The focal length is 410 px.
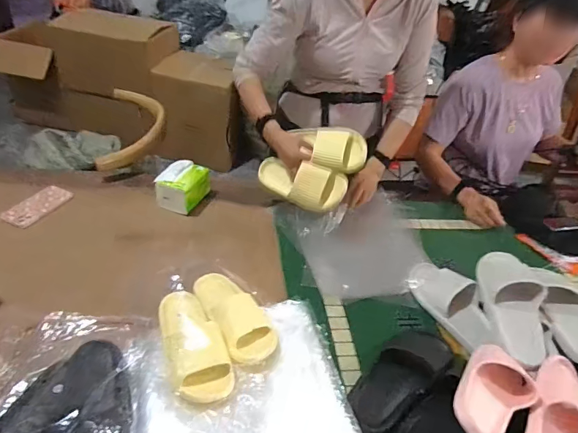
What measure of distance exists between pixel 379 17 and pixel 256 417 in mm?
932

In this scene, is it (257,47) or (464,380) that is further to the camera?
(257,47)

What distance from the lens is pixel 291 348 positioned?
2.487 feet

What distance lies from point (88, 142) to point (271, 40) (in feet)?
2.54

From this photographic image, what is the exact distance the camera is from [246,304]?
2.620 ft

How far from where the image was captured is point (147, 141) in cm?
127.9

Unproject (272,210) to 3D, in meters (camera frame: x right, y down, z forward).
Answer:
(-0.048, -0.018, 1.187)

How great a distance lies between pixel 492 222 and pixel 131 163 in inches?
43.38

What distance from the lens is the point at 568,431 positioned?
70.3cm

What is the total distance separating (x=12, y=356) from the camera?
2.358ft

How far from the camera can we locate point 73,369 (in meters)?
0.70

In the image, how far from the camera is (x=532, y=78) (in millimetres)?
1312

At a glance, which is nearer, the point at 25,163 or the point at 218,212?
the point at 218,212

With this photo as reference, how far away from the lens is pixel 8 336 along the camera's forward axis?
73.5 centimetres

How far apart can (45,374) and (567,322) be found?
1032mm

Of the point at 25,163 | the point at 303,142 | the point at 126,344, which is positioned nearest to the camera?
the point at 126,344

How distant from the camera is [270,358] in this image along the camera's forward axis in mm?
738

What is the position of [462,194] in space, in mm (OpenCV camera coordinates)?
(542, -70, 1274)

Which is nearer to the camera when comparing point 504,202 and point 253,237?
point 253,237

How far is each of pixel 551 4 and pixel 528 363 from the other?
1005 mm

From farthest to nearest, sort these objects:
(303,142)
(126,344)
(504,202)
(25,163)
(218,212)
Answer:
1. (504,202)
2. (25,163)
3. (218,212)
4. (303,142)
5. (126,344)

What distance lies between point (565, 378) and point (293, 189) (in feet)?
2.24

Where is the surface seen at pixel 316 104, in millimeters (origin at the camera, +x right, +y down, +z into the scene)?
(80, -329, 1194)
